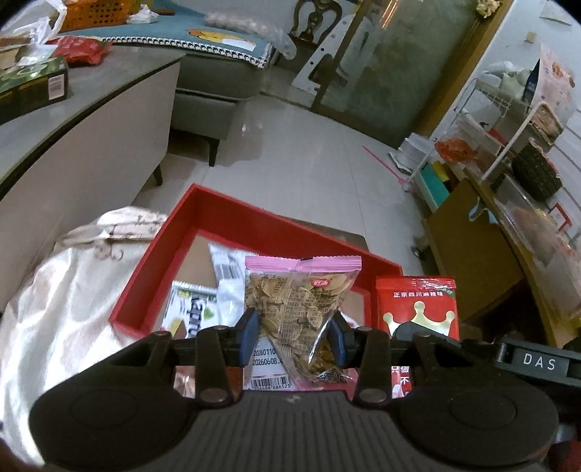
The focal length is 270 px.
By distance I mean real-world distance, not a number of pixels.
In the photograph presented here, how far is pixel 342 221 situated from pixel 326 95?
1151mm

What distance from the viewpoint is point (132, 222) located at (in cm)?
29.9

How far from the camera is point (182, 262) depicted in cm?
29.9

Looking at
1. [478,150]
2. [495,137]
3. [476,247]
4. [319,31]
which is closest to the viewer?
[476,247]

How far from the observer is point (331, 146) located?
1335 millimetres

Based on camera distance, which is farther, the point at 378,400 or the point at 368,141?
the point at 368,141

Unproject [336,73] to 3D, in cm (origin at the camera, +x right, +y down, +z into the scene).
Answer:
(29.0, -118.9, 149.4)

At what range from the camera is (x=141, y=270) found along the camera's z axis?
203 mm

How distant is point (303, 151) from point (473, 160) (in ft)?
2.487

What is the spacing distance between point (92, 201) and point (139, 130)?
18.4 centimetres

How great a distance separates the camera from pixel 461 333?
0.630 m

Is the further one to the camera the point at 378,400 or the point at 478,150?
the point at 478,150

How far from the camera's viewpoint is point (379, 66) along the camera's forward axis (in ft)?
4.573

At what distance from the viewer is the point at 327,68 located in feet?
4.861

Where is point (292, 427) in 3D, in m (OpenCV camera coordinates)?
(0.000, 0.038, 0.050)

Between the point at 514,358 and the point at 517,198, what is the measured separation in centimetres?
65.1

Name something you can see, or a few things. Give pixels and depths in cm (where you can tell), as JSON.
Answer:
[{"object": "grey sofa", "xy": [218, 73], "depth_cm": 58.5}, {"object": "grey low table", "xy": [91, 102], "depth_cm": 23.6}, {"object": "red box", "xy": [225, 222], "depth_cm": 32.2}, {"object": "white wire rack", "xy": [508, 127]}, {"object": "gold crown", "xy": [419, 313], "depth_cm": 16.8}, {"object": "white embroidered cloth", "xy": [73, 291], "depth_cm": 21.3}]

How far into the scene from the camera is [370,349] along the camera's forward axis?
0.086m
